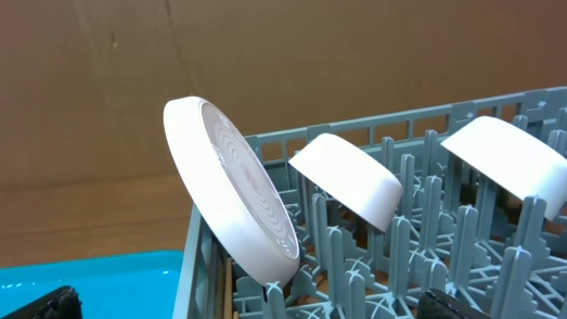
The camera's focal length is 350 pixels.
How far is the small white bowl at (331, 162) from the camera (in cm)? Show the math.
Real span ≈ 10.0 cm
Opposite edges: (308, 144), (396, 209)
Apparent span = √((396 − 308)² + (209 − 144)²) = 109 px
Distance = focal length × real span / apparent span = 350 × 10.0 / 109 = 32.1 cm
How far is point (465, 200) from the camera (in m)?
0.386
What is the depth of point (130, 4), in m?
0.529
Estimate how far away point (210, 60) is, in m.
0.557
